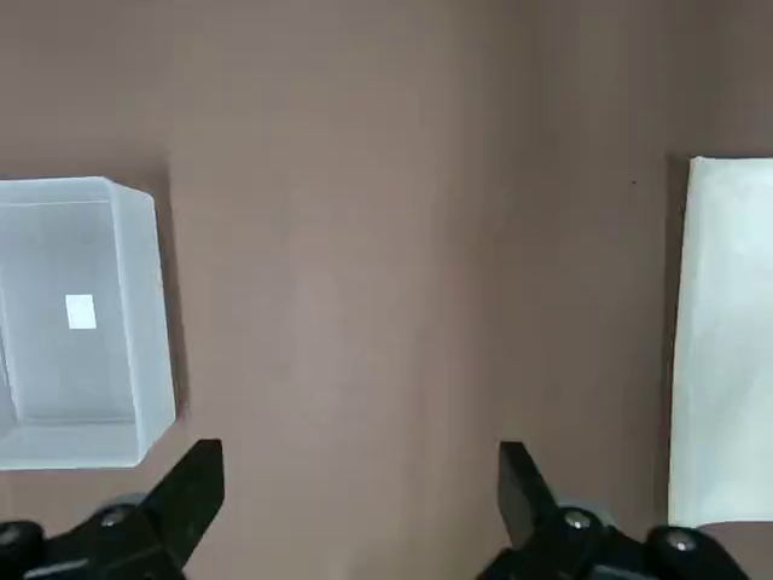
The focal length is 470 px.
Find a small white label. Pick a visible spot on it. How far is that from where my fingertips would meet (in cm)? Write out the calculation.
Where the fingertips would meet: pixel (363, 448), depth ≈ 15.6 cm
Small white label: pixel (81, 319), depth ≈ 61.6 cm
Ahead = object depth - fingertip depth = 61.6 - 15.6 = 46.0 cm
Right of the fingertips ≈ -39.9 cm
Down from the fingertips ≈ -2.0 cm
Straight-line distance = √(ahead² + right² + down²) = √(46.0² + (-39.9)² + (-2.0)²) = 60.9 cm
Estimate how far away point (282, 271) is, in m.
0.602
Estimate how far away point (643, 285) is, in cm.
59.1
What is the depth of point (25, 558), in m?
0.090
